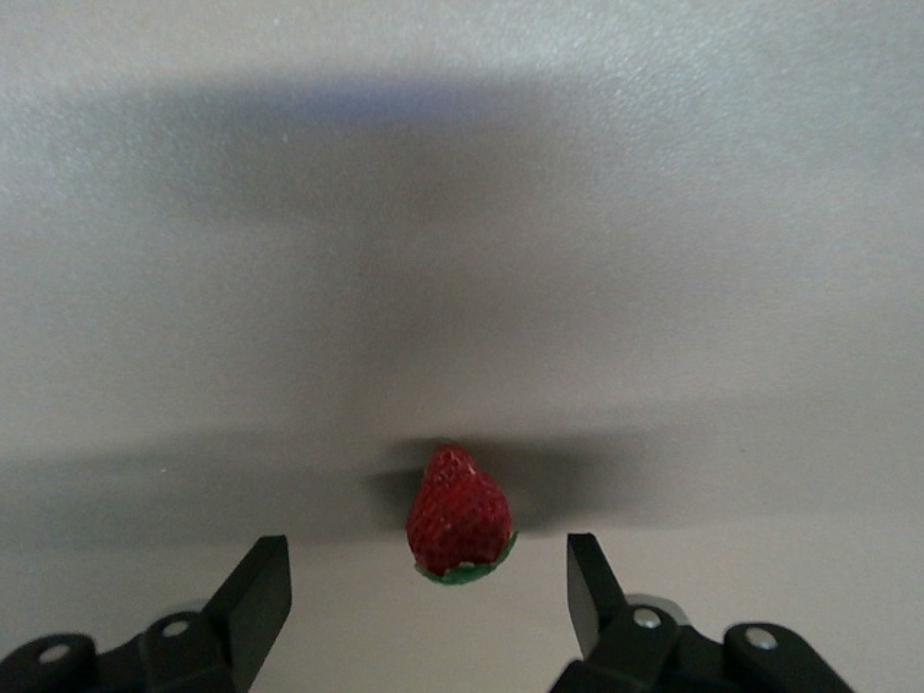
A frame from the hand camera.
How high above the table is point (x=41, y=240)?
0mm
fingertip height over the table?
16mm
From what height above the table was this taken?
144mm
